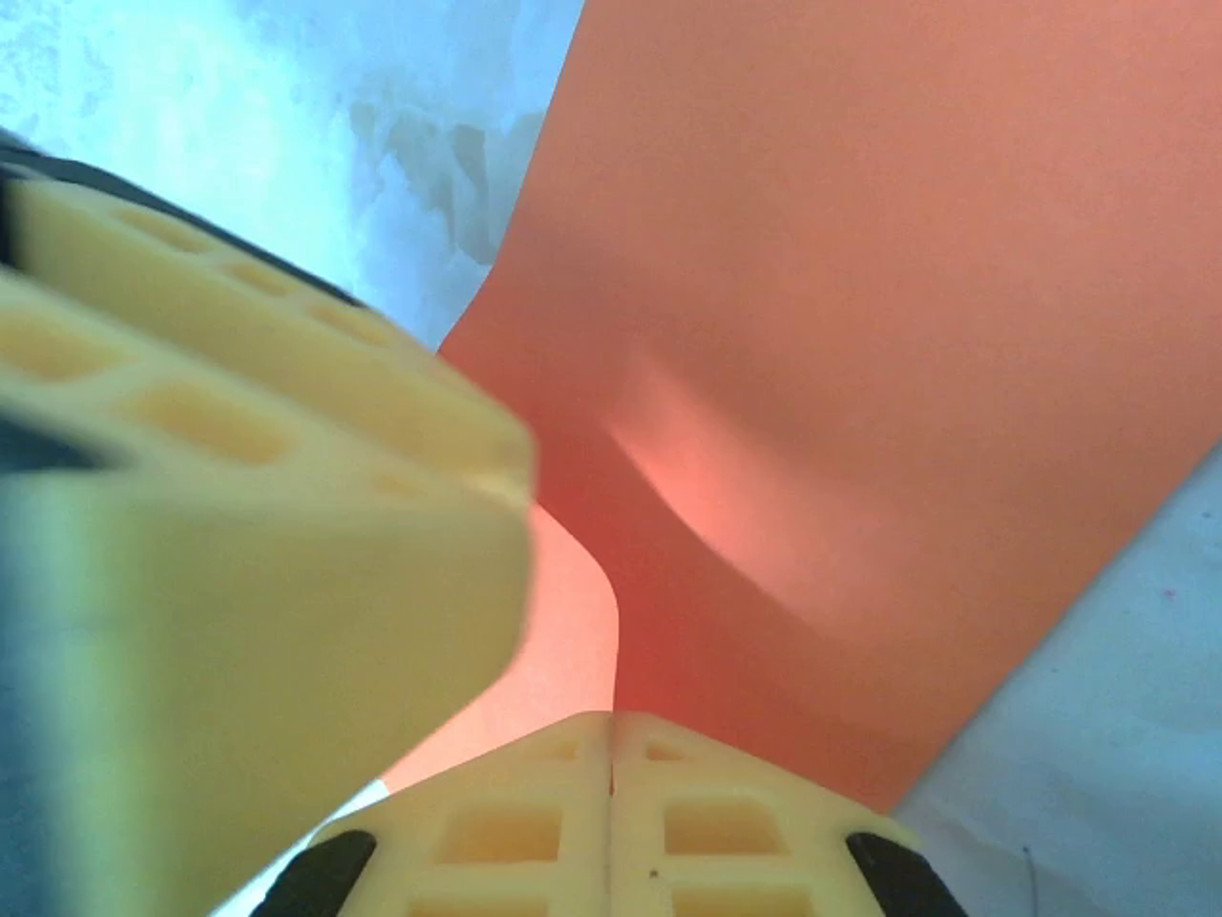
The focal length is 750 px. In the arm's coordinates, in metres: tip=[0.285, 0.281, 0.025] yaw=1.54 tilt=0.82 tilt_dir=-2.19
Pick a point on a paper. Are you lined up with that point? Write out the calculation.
Paper: pixel (879, 344)
Spot straight below the gripper: (690, 715)
Error right in the picture: about 0.027 m
Error up in the picture: about 0.050 m
Picture right, in the arm's axes = (cos(yaw), sin(yaw)) = (cos(1.54), sin(1.54)) = (0.031, 1.000)
Picture up, in the arm's axes = (-sin(yaw), cos(yaw)) = (-1.000, 0.031)
Move = error right * picture right + error up * picture up = 0.027 * (0.031, 1.000) + 0.050 * (-1.000, 0.031) = (-0.049, 0.029) m
Goal = tip + move = (0.285, 0.281) + (-0.049, 0.029) = (0.236, 0.310) m
Length of the move = sqrt((-0.049)^2 + 0.029^2) = 0.057 m
Lined up (within 0.02 m)? 0.057 >= 0.02, so no
